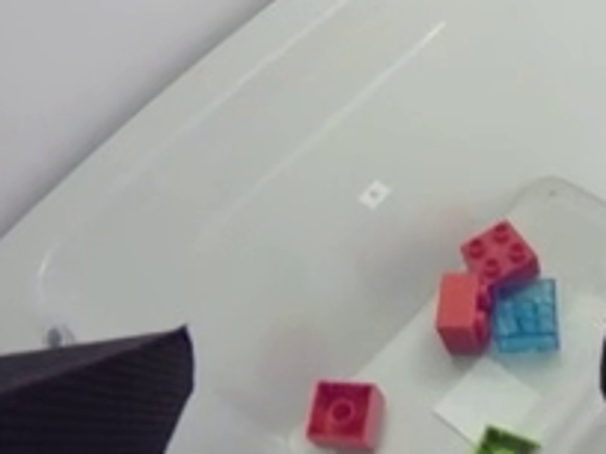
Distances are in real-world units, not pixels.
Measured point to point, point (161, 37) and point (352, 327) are 36.7 centimeters apart.
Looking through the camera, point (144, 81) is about 60.3 centimeters away.
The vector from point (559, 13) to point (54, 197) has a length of 44.5 centimeters.
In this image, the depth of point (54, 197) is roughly 57.0 centimeters.
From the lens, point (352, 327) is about 34.8 centimeters away.
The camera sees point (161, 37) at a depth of 59.2 centimeters.
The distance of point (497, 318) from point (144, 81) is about 40.8 centimeters.
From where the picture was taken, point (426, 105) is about 31.0 centimeters away.
